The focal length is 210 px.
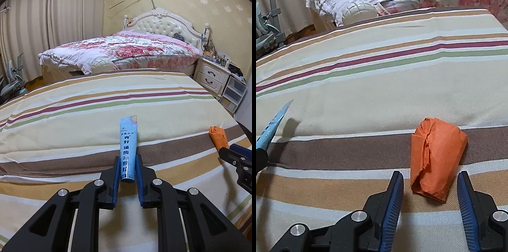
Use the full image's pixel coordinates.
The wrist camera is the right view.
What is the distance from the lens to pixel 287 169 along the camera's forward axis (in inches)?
6.82

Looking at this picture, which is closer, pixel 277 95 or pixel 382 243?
pixel 382 243

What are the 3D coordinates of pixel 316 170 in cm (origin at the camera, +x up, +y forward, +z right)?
(-3.6, 16.3, -5.6)

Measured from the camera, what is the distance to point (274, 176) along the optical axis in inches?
6.84

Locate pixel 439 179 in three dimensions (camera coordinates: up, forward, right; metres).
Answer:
(-0.032, 0.116, 0.033)

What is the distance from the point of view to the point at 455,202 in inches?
4.45

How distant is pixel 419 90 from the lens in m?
0.184

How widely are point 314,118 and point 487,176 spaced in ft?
0.549

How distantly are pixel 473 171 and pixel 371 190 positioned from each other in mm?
69

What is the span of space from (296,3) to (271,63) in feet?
8.261

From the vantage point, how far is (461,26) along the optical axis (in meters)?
0.246

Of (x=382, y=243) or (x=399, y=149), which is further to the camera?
(x=399, y=149)

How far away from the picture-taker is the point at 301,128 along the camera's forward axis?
20.2 centimetres

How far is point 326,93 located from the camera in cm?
22.7

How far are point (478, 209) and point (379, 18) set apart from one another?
0.365 m

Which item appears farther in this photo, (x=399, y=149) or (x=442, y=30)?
(x=442, y=30)

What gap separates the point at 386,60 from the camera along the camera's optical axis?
23.4 centimetres
